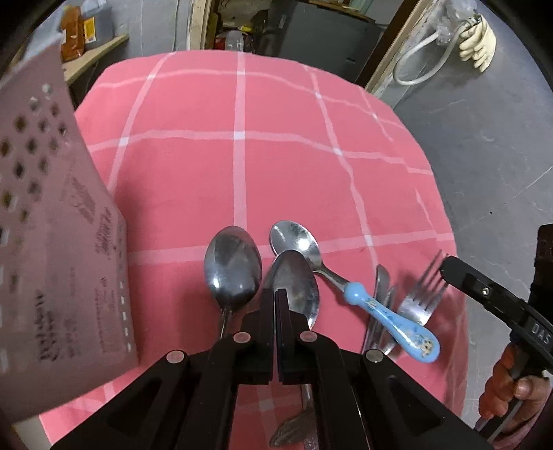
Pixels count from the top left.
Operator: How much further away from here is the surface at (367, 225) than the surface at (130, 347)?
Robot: 8.6 cm.
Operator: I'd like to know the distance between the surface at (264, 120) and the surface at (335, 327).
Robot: 18.4 cm.
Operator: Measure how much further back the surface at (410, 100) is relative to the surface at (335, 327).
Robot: 44.8 cm.
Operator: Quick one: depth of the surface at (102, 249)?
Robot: 8.0 cm.
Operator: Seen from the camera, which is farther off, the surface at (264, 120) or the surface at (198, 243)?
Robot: The surface at (264, 120).
